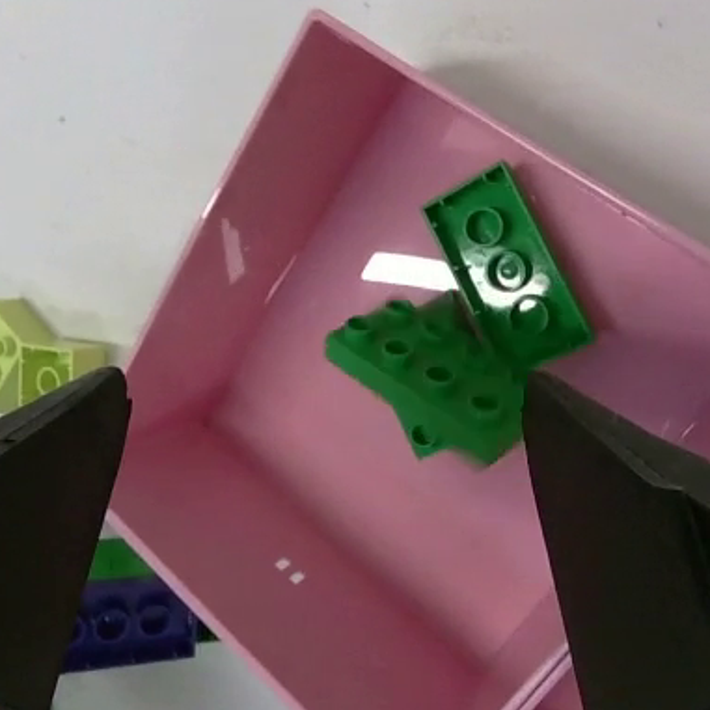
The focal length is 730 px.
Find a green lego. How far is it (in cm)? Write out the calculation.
Position in the image: (517, 295)
Endpoints: (462, 185), (549, 358)
Span in pixels = √((549 - 462)² + (358 - 185)²) = 194 px
True span ≈ 6.2 cm
Distance = focal length × true span / span in pixels = 730 × 6.2 / 194 = 23.3 cm
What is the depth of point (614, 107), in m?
0.232
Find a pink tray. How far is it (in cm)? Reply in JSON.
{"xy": [381, 580], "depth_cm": 26.8}
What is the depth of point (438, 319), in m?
0.238
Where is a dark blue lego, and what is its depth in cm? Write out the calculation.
Position in the image: (133, 621)
Endpoints: (123, 579), (132, 665)
Span in pixels = √((132 - 123)² + (665 - 579)²) = 86 px
True span ≈ 3.4 cm
Distance = focal length × true span / span in pixels = 730 × 3.4 / 86 = 28.9 cm
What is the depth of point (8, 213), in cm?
34.8
